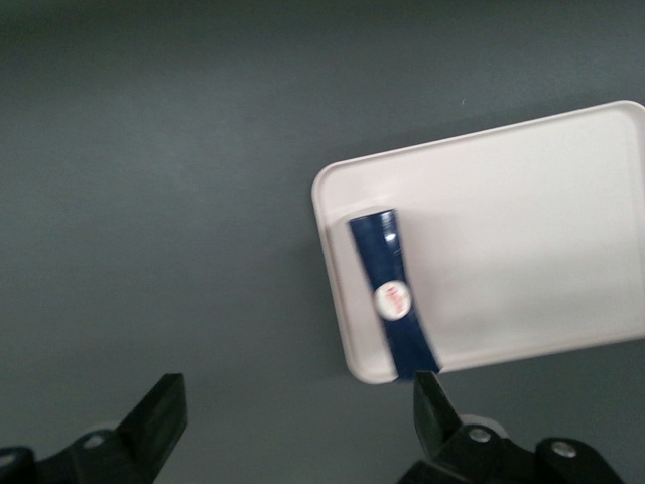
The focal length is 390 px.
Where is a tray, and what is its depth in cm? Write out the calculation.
Pixel: (524, 233)
Edge pixels: (474, 133), (515, 359)
Apparent size = √((515 - 474)² + (359 - 133)²) = 230 px
True size ≈ 25.7 cm
Depth = focal length · true size / apparent size = 390 · 25.7 / 230 = 43.6 cm
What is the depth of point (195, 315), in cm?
45.4
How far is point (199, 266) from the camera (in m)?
0.44
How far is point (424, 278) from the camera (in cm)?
43.6
